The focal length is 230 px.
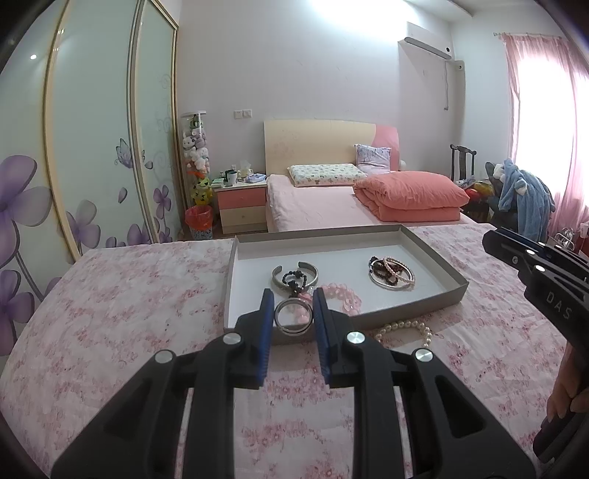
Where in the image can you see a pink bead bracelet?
[340,293]

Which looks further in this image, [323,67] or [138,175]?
[323,67]

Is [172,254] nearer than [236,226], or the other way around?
[172,254]

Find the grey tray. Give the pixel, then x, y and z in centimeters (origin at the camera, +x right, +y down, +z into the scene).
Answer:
(434,254), at (23.8, 2.3, 32.8)

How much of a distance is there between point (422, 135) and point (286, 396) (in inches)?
119.49

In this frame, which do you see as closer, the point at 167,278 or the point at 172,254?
the point at 167,278

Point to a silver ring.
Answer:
[293, 317]

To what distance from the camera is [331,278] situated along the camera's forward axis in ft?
1.08

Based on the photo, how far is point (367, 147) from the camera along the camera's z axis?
2.10m

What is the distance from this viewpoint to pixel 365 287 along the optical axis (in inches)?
12.13

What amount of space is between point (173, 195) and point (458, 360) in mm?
2207

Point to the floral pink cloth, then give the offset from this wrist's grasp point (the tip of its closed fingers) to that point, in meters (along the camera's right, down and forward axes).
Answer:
(110, 313), offset (-0.273, 0.074, 0.111)

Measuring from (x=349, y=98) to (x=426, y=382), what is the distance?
254.9 cm

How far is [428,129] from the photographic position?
225.9cm

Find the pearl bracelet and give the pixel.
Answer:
[405, 329]

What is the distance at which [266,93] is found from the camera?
74.02 inches

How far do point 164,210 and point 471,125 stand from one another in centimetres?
370.7

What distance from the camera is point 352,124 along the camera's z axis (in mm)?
2089

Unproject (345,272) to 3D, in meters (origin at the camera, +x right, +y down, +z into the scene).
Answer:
(0.080, 0.050, 0.345)

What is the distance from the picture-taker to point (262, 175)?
2.06 meters

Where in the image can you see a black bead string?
(295, 274)

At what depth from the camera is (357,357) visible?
69 mm

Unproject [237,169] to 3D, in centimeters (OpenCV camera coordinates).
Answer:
(-56.7, -71.3, 216.5)
